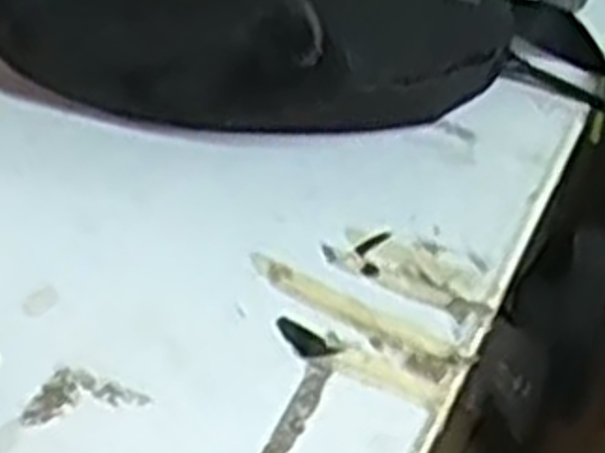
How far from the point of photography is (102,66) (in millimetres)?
600

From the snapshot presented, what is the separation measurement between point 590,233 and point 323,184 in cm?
15.4

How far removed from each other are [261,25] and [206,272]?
0.112 metres

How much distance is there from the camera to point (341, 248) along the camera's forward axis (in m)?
0.608

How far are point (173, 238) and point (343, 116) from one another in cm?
9.4

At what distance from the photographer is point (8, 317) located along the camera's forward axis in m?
0.571

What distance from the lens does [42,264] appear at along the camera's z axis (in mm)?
585

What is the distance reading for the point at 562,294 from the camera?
0.746 m

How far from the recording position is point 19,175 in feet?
2.010

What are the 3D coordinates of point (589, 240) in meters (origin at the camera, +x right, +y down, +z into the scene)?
(0.146, 0.007, 0.695)

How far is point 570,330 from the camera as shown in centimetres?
75.3

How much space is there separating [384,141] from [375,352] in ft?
0.405

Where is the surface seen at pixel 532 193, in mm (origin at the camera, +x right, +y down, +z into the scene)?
(107, -15, 634)

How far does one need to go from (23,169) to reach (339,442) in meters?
0.194

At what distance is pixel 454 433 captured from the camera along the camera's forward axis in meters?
1.212

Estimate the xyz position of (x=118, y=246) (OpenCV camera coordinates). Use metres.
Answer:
(-0.081, 0.009, 0.595)

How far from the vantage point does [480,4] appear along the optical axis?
25.81 inches

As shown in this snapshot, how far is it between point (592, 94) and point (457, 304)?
0.141 meters
